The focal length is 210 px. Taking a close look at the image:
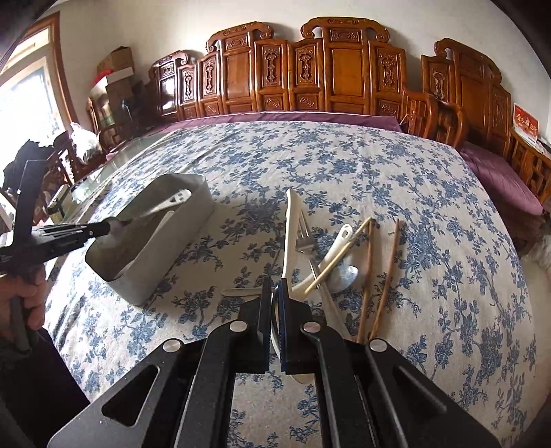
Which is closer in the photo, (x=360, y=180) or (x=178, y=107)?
(x=360, y=180)

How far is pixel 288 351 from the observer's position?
0.229 feet

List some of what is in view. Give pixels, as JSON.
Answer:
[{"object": "long white plastic ladle", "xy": [291, 231]}]

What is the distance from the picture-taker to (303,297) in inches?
7.86

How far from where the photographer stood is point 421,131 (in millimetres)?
592

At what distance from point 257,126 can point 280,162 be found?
0.285 m

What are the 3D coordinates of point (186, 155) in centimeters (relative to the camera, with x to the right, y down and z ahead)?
(-23.9, -21.0, 51.9)

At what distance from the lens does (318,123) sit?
571 mm

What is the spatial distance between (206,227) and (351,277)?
210 millimetres

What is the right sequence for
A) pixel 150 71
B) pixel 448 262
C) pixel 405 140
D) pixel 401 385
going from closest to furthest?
pixel 401 385 < pixel 448 262 < pixel 405 140 < pixel 150 71

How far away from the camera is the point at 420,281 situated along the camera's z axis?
0.640ft

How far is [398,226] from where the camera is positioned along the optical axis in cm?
25.6

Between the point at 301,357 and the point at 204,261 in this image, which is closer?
the point at 301,357

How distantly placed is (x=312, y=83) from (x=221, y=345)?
52.44 inches

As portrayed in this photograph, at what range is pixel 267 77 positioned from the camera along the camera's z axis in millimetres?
1073

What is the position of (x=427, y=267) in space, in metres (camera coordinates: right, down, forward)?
(0.184, 0.041, 0.205)

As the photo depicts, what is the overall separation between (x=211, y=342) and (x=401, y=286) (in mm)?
206

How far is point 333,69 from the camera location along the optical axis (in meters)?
0.914
